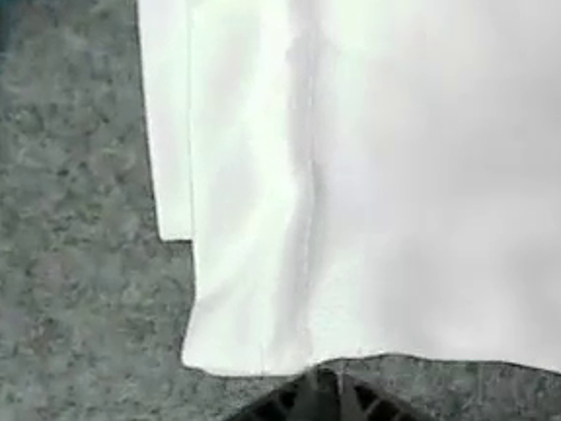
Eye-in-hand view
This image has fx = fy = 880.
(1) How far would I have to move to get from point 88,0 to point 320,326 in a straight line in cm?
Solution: About 7.0 centimetres apart.
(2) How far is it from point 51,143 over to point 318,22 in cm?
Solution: They're about 5.1 centimetres apart.
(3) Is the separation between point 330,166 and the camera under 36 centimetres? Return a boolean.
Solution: true
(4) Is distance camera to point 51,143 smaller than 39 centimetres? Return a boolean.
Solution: true
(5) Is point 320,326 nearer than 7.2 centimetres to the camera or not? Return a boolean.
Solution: false
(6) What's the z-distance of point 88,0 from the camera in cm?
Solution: The depth is 15.1 centimetres.
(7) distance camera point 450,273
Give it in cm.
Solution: I'd estimate 16.2 centimetres.
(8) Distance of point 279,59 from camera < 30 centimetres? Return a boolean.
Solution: true
